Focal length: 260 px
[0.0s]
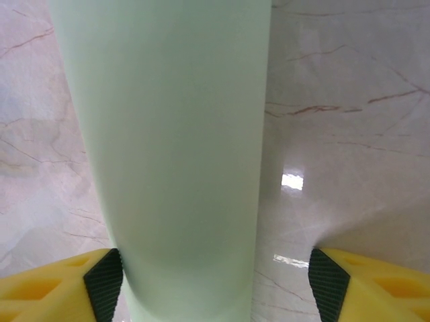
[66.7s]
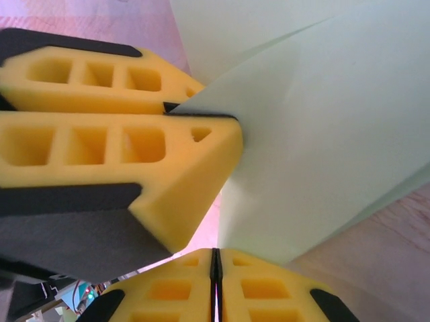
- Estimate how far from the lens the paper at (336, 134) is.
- Approximately 6.0 centimetres.
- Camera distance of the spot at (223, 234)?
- Its depth is about 10.9 centimetres.
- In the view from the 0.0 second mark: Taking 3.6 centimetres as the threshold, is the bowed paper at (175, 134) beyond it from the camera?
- yes
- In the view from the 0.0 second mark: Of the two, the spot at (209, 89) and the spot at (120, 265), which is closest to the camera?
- I'd say the spot at (209, 89).
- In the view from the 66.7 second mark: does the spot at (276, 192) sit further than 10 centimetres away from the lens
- no
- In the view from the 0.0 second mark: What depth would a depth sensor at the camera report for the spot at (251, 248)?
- I'd estimate 9.7 centimetres.
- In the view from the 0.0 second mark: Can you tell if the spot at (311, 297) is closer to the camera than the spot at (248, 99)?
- no
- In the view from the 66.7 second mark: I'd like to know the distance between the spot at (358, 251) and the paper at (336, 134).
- Approximately 3.1 centimetres.
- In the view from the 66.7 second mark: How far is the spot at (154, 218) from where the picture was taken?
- Roughly 5.4 centimetres from the viewpoint.
